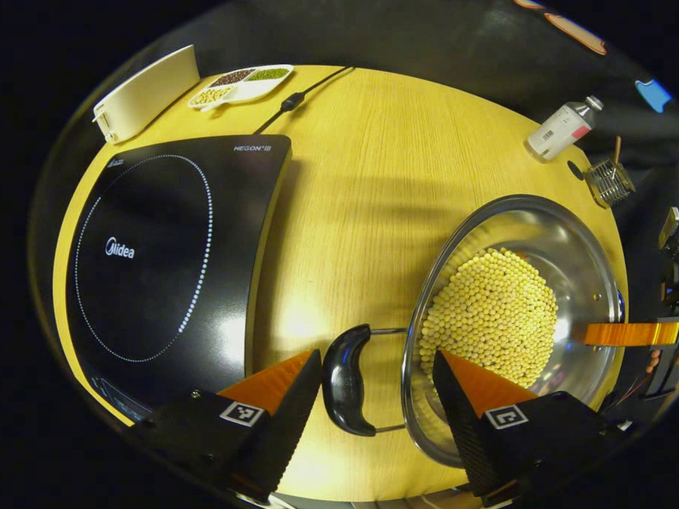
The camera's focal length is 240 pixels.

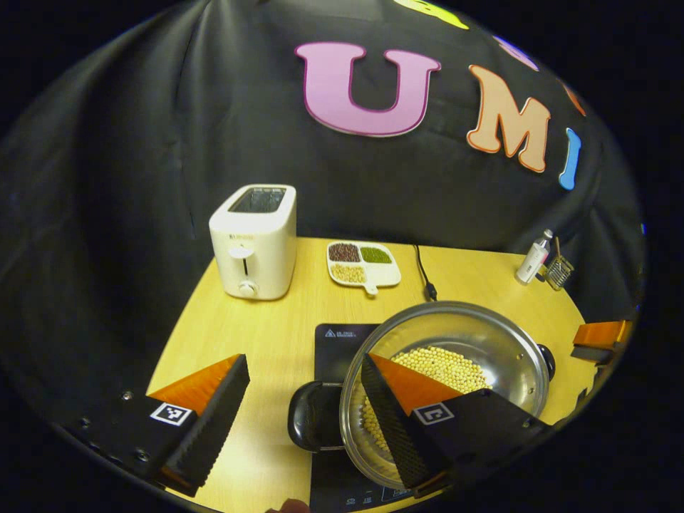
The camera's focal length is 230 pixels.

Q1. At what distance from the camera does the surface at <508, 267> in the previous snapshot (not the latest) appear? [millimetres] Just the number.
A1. 179

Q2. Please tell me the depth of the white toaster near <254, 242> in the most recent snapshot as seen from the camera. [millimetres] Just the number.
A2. 254

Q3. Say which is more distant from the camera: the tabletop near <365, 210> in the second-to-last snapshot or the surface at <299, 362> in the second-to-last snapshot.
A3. tabletop near <365, 210> in the second-to-last snapshot

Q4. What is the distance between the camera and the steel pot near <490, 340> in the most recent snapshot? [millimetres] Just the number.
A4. 213

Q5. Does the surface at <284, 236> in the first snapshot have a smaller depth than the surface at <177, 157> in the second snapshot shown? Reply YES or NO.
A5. YES

